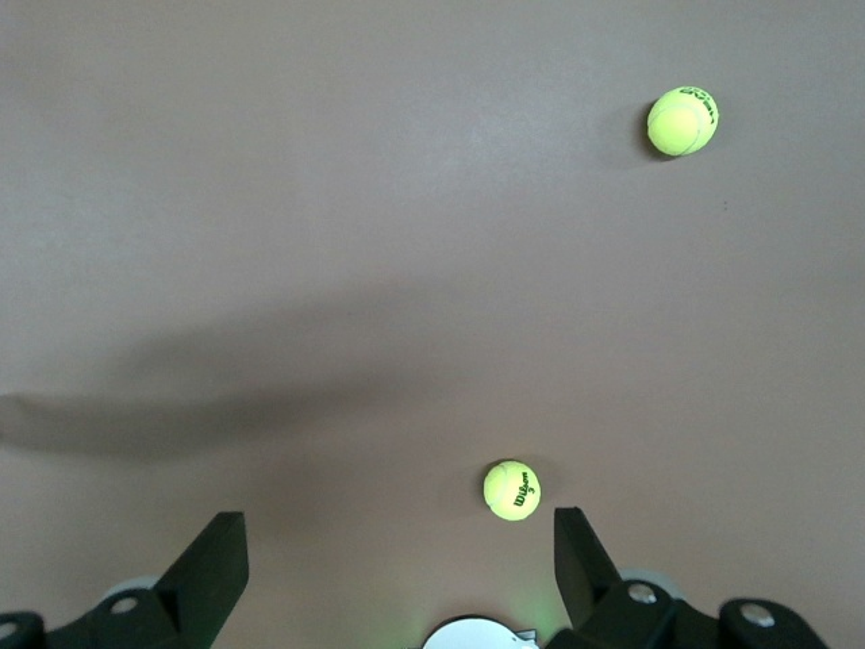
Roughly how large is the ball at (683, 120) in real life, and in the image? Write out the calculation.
Physical size ~ 6.6 cm
Edge pixels: (660, 98), (706, 143)
Size in pixels = sqrt((706 - 660)**2 + (143 - 98)**2) = 64 px
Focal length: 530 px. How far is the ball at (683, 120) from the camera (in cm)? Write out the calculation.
Distance from the camera = focal length * physical size / size in pixels = 530 * 6.6 / 64 = 54.7 cm
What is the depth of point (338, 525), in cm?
68.2
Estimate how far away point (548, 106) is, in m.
0.565
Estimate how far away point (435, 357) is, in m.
0.630
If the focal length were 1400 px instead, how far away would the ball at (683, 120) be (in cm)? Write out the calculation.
Distance from the camera = focal length * physical size / size in pixels = 1400 * 6.6 / 64 = 144.4 cm
